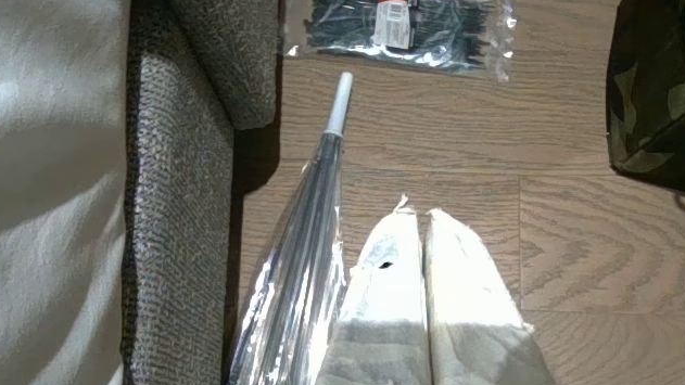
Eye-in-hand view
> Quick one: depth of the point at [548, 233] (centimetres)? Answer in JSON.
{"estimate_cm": 67.9}
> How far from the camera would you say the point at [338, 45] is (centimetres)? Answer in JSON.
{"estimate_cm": 74.0}
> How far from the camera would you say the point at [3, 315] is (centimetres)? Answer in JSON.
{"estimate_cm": 22.3}
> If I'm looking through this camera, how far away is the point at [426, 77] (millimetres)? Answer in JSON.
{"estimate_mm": 730}
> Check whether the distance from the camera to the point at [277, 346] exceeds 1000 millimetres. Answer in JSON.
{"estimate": false}
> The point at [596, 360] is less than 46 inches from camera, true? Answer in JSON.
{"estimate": true}
